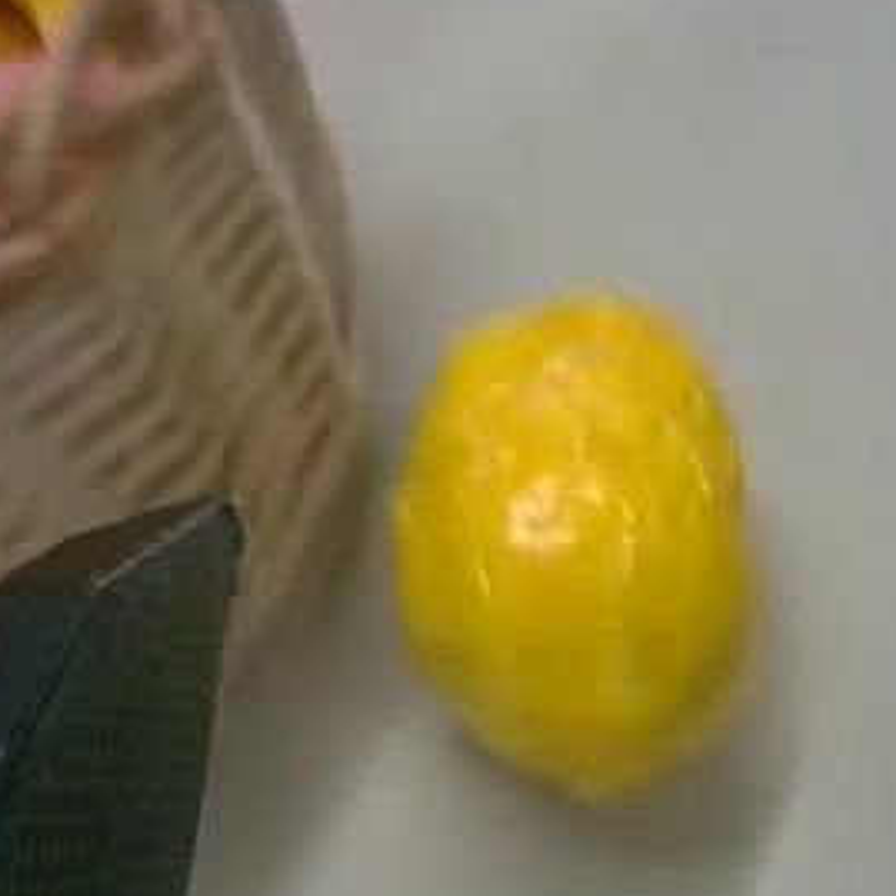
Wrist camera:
The real width of the lemon @ (574, 541) is roughly 5.0 cm.
End to end, the lemon @ (574, 541) spans about 7.3 cm.
